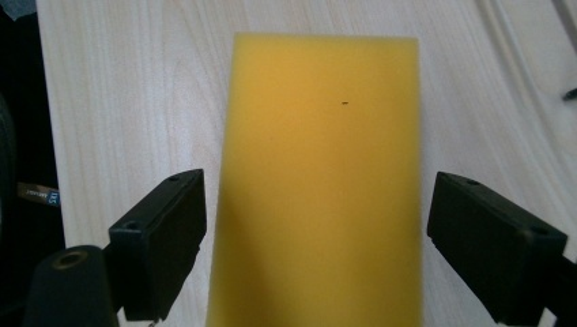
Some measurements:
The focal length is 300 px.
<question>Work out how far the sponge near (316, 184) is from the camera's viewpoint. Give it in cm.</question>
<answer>8.2 cm</answer>
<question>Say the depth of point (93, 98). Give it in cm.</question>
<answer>14.8 cm</answer>
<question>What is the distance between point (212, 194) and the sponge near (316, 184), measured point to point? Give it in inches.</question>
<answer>2.7 in</answer>
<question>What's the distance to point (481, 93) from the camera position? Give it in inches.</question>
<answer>5.5 in</answer>
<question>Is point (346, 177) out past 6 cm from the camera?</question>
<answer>yes</answer>
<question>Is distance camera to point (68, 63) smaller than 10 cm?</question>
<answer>no</answer>
